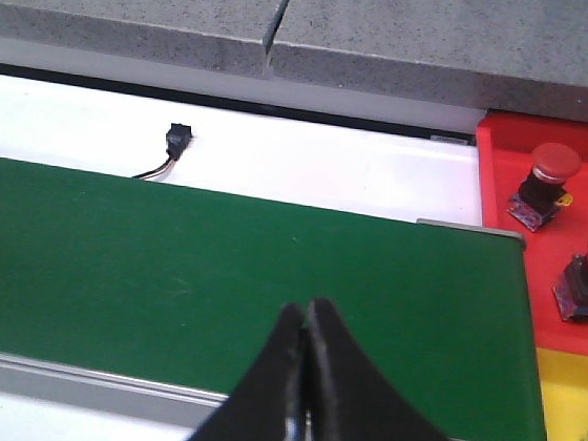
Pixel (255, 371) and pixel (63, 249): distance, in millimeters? 313 millimeters
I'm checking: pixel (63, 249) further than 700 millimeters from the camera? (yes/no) no
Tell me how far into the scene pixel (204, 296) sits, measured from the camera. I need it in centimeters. 33.9 centimeters
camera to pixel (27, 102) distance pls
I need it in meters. 0.564 meters
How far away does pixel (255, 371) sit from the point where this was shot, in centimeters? 8.4 centimeters
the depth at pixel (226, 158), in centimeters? 51.7 centimeters
